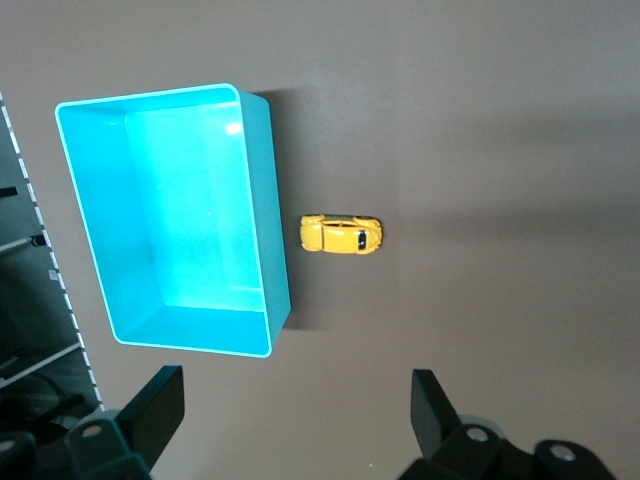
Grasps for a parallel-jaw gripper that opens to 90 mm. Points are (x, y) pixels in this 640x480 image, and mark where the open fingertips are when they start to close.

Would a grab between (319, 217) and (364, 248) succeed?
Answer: No

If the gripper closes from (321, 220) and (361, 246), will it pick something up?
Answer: No

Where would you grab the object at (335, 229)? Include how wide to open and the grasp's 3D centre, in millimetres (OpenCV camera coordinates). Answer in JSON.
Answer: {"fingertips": [[340, 210], [341, 255]], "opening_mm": 62, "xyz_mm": [24, -14, 509]}

